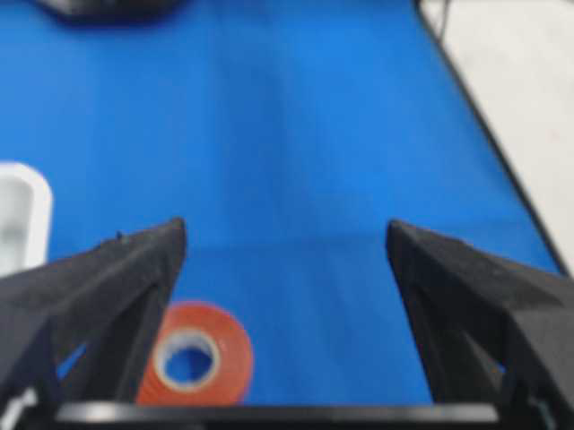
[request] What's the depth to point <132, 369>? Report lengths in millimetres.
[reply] 130 millimetres
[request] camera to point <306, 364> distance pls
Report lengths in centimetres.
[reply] 36.6 centimetres
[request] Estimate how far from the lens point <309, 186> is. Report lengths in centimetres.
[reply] 46.1 centimetres
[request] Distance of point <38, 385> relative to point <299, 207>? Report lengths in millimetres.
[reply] 362 millimetres
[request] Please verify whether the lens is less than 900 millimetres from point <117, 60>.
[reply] Yes
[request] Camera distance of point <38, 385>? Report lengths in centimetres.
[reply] 9.0 centimetres
